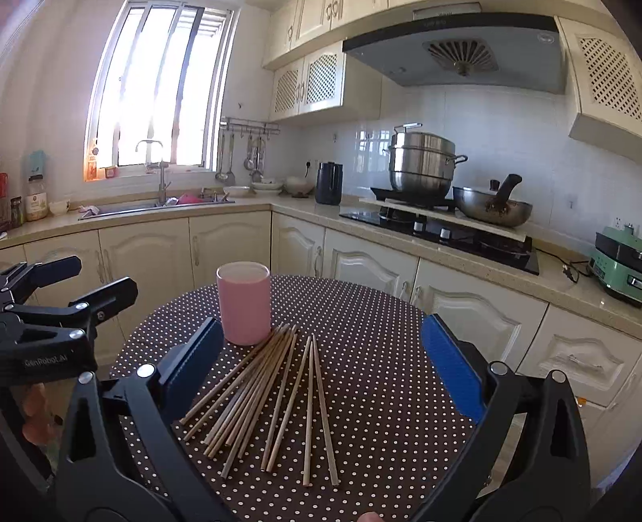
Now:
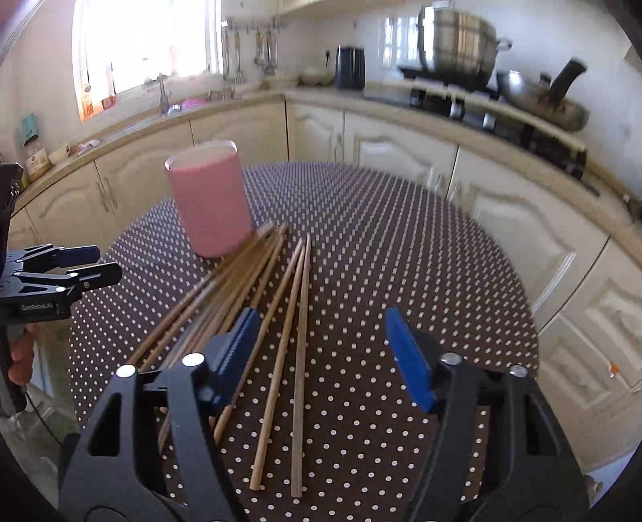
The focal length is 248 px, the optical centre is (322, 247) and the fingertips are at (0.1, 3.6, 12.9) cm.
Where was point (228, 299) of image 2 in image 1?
[266, 374]
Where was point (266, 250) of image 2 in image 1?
[286, 343]
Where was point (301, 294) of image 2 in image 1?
[316, 370]
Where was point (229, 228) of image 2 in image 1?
[259, 327]
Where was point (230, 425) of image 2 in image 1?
[282, 449]
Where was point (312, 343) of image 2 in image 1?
[328, 398]
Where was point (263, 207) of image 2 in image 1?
[274, 312]
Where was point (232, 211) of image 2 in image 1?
[263, 314]
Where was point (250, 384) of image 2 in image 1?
[291, 423]
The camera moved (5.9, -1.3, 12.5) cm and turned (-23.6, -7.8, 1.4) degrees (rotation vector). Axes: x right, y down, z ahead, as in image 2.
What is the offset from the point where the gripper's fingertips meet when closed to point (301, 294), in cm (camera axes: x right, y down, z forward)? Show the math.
In image 1: (316, 370)
Lens distortion: small
With the camera's turn undone = (316, 370) rotated by (23.6, 7.8, -1.4) degrees = (351, 259)
Shift in x = 351 − 301 = 50 px
Pixels from centre = 351 − 322 = 29 px
Depth = (focal length × move right − pixels from centre × move ahead) ÷ shift = (248 × 5.9 − 29 × 12.5) ÷ 50 = (1463.2 − 362.5) ÷ 50 = 1100.7 ÷ 50 = 22.0 cm
Right of the camera = (x − centre x) × depth ÷ focal length = (301 − 322) × 22.0 ÷ 248 = -1.9 cm
Down from the camera = (y − centre y) × depth ÷ focal length = (294 − 247) × 22.0 ÷ 248 = 4.2 cm
Offset = (right, down, depth) − fingertips = (-1.9, 4.2, 22.0) − (0.1, 3.6, 12.9) = (-2.0, 0.6, 9.1) cm
Between the fingers? no
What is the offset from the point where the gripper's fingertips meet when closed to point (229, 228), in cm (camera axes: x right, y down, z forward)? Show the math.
In image 1: (259, 327)
Lens distortion: small
With the camera's turn undone = (259, 327) rotated by (23.6, 7.8, -1.4) degrees = (297, 222)
Shift in x = 297 − 229 = 68 px
Pixels from centre = 297 − 322 = -25 px
Depth = (focal length × move right − pixels from centre × move ahead) ÷ shift = (248 × 5.9 − (-25) × 12.5) ÷ 68 = (1463.2 − (-312.5)) ÷ 68 = 1775.7 ÷ 68 = 26.1 cm
Right of the camera ≈ -10.2 cm
Down from the camera ≈ -2.1 cm
Offset = (right, down, depth) − fingertips = (-10.2, -2.1, 26.1) − (0.1, 3.6, 12.9) = (-10.3, -5.7, 13.2) cm
Between the fingers? no
